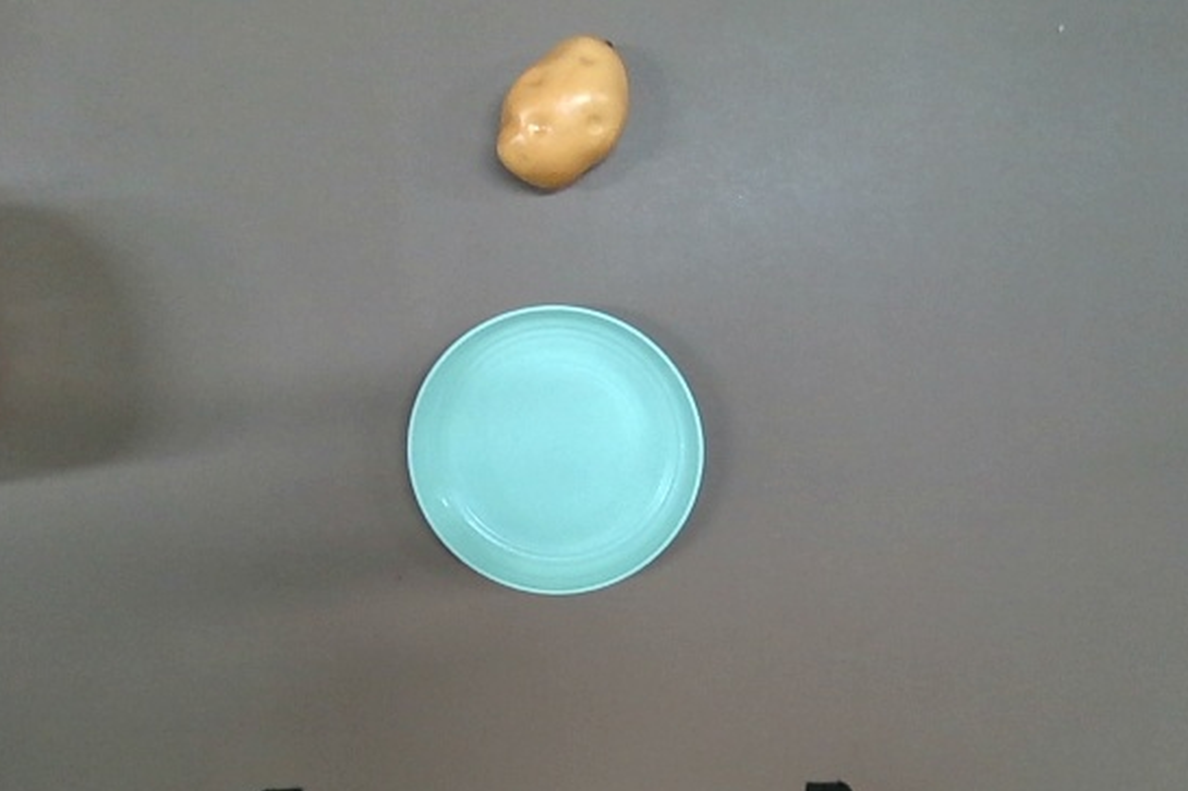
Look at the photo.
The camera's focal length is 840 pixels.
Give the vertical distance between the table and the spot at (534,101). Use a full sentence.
The spot at (534,101) is 0.049 m above the table.

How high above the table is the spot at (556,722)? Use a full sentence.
Measured up from the table, the spot at (556,722) is at 0.000 m.

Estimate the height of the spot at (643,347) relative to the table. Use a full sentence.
Relative to the table, the height of the spot at (643,347) is 0.019 m.

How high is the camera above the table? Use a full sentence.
The lens's height over the table is 0.576 m.

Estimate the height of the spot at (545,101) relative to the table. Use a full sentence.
Measured up from the table, the spot at (545,101) is at 0.050 m.

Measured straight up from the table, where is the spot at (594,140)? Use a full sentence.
Relative to the table, the height of the spot at (594,140) is 0.043 m.

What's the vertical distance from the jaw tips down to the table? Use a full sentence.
To bring its tips level with the table, the hand must descend 0.439 m.

